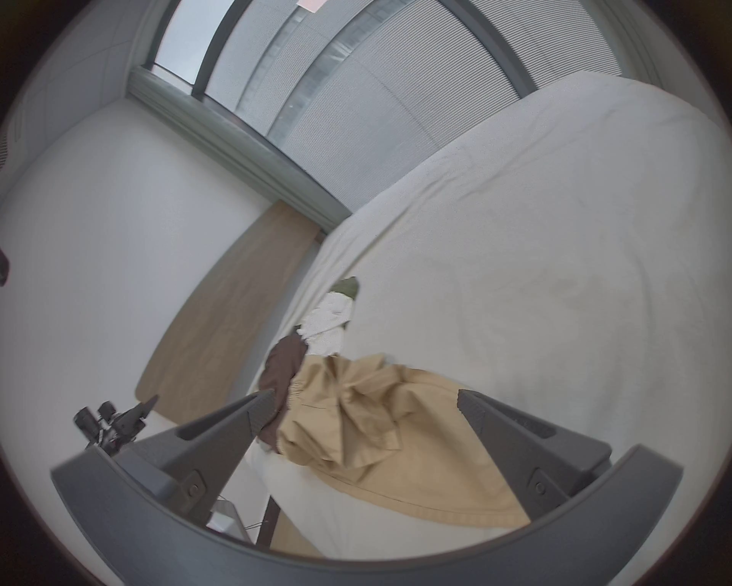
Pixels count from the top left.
Which is further into the scene, pixel <354, 311> or pixel <401, 116>? Return JSON.
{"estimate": "pixel <401, 116>"}
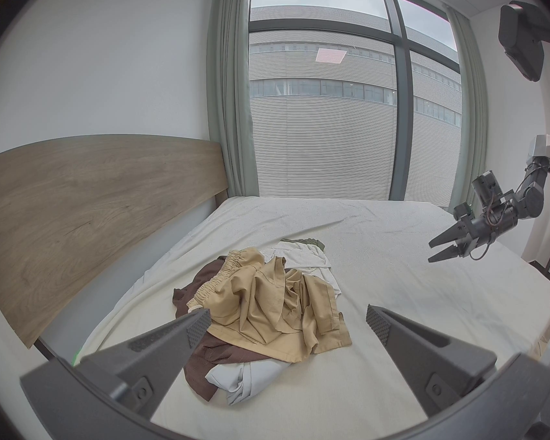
Which is further into the scene, pixel <304, 349> or pixel <299, 108>? Return JSON.
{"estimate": "pixel <299, 108>"}
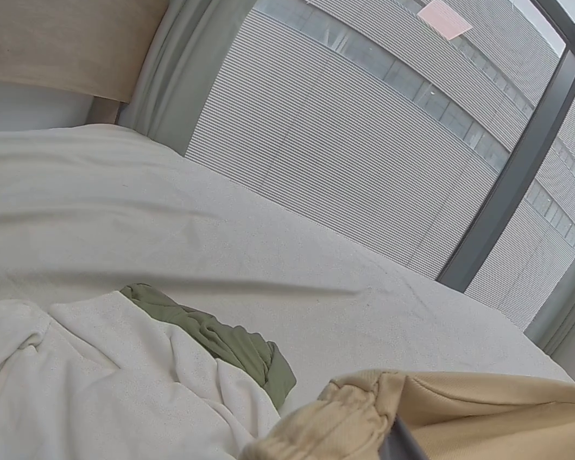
Which is further into the scene, pixel <508, 54> or pixel <139, 205>? Return JSON.
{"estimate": "pixel <508, 54>"}
